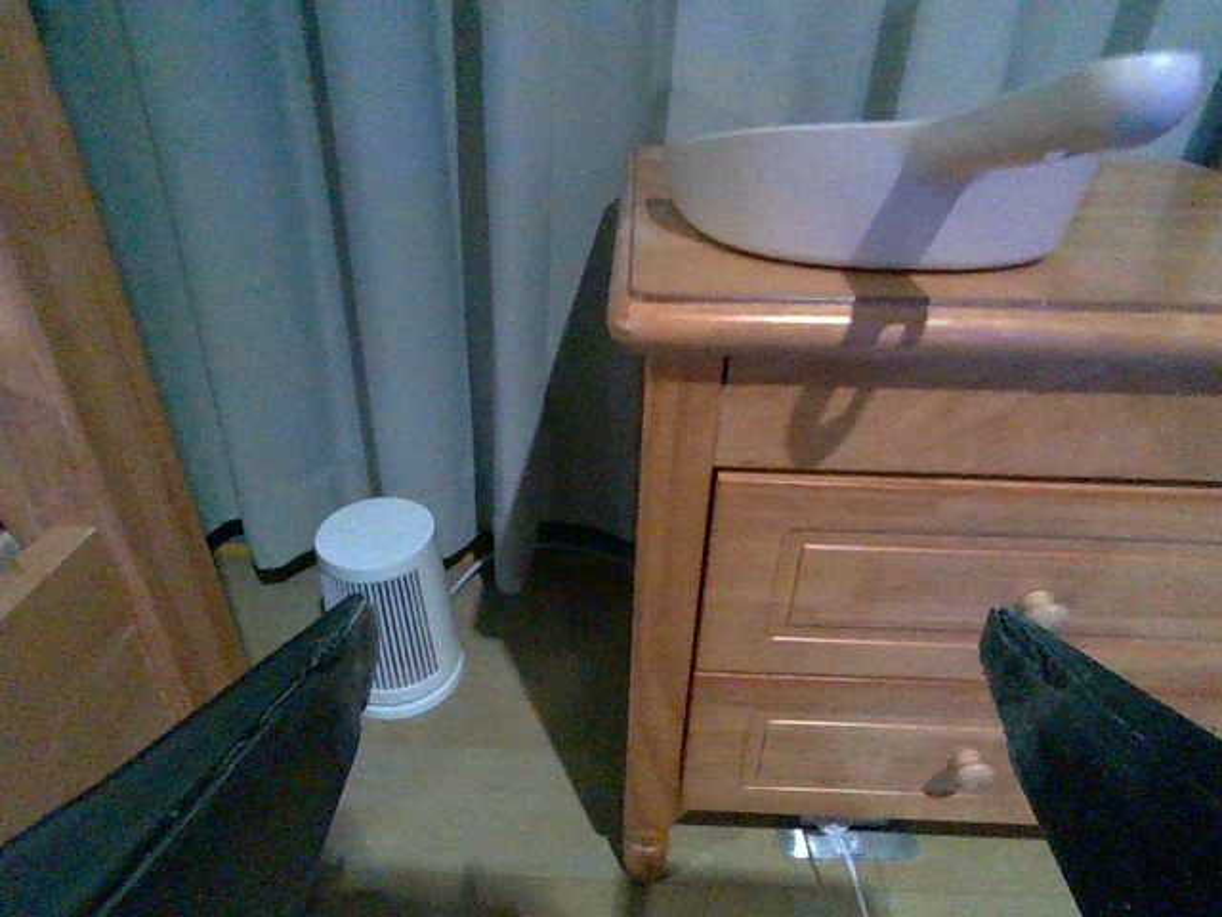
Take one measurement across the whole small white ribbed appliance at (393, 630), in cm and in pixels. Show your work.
True size ≈ 22.5 cm
Endpoints: (365, 499), (412, 716)
Apparent size = sqrt((412 - 365)^2 + (716 - 499)^2) = 222 px
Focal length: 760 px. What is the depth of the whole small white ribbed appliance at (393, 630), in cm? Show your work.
Depth = focal length * true size / apparent size = 760 * 22.5 / 222 = 77.0 cm
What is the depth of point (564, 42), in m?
0.63
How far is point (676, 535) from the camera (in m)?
0.40
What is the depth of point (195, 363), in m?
0.78
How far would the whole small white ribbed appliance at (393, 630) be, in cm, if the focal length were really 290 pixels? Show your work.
Depth = focal length * true size / apparent size = 290 * 22.5 / 222 = 29.4 cm
